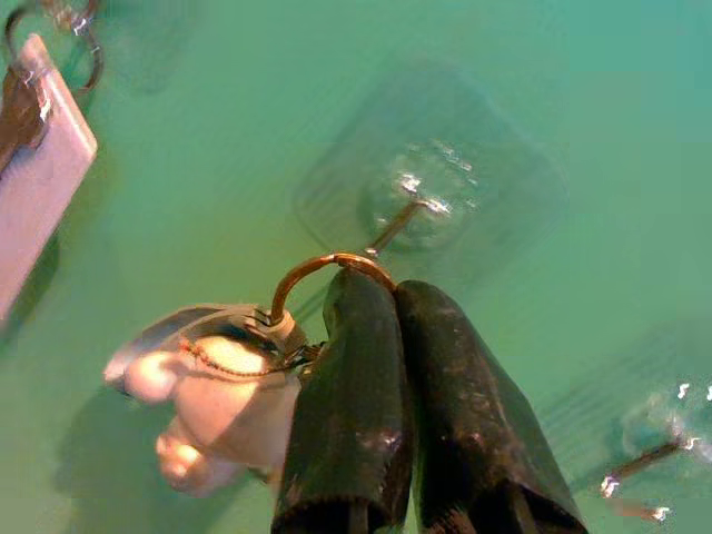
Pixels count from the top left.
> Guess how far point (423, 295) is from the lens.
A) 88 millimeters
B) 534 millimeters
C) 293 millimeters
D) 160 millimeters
A)
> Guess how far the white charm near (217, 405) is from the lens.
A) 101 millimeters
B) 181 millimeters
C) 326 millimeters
A)
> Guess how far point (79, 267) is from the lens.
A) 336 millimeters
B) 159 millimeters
B)
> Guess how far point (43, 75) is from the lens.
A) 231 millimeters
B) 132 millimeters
B)
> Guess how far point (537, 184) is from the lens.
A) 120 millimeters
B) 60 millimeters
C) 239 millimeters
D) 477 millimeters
A)
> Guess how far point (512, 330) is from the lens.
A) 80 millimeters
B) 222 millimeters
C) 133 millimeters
C)
